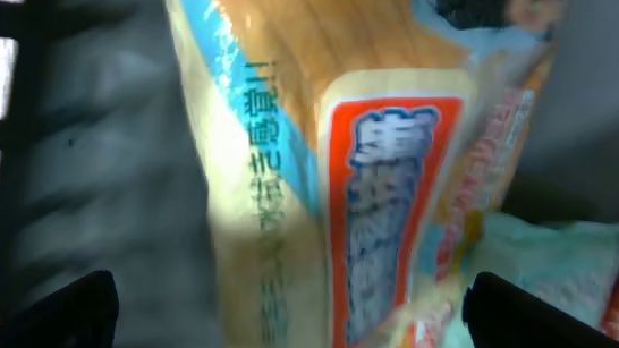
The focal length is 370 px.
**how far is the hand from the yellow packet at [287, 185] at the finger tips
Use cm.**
2.9 cm

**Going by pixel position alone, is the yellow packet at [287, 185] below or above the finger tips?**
above

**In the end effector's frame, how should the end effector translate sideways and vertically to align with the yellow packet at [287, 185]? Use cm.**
0.1 cm to the right; 2.8 cm up

